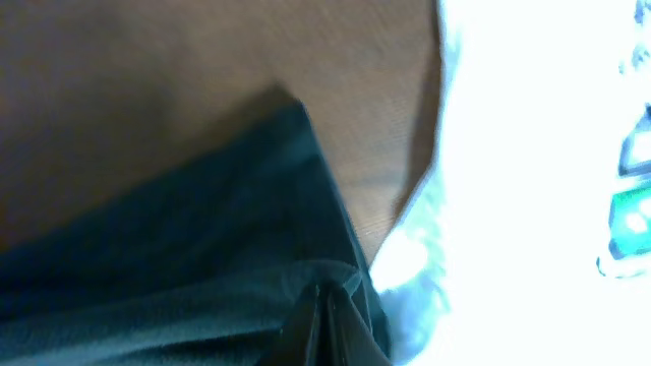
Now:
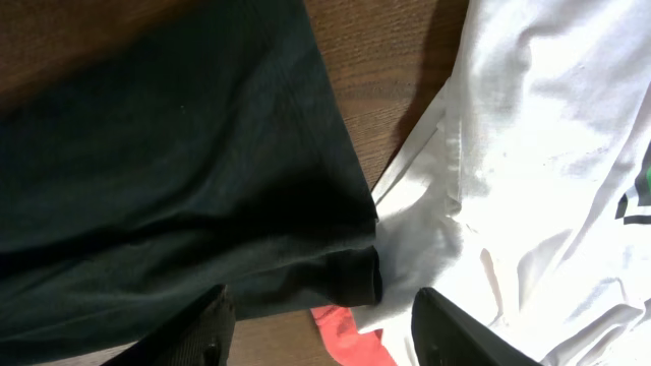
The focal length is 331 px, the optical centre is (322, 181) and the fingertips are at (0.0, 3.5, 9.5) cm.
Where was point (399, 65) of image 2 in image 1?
[390, 159]
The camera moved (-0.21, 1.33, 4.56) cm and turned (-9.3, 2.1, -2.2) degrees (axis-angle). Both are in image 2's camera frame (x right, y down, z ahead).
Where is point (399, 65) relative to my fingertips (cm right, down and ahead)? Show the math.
Same point in image 1: (390, 159)
Lens distortion: small
With the camera's turn undone = (390, 159) rotated by (9.3, -2.1, 2.2) degrees = (381, 107)
Disparity in y = 107 - 65 = 42 px
Pixels from centre = 107 - 181 = -74 px
Depth = (focal length × move down - pixels from centre × move ahead) / disparity = (331 × 1.33 - (-74) × 4.56) / 42 = (440.23 - (-337.44)) / 42 = 777.67 / 42 = 18.5 cm
Right of the camera = (x - centre x) × depth / focal length = (399 - 322) × 18.5 / 331 = 4.3 cm
Down from the camera = (y - centre y) × depth / focal length = (65 - 181) × 18.5 / 331 = -6.5 cm
Offset = (right, down, depth) - fingertips = (4.3, -6.5, 18.5) - (0.0, 3.5, 9.5) = (4.3, -10.0, 9.0) cm
Between the fingers? no
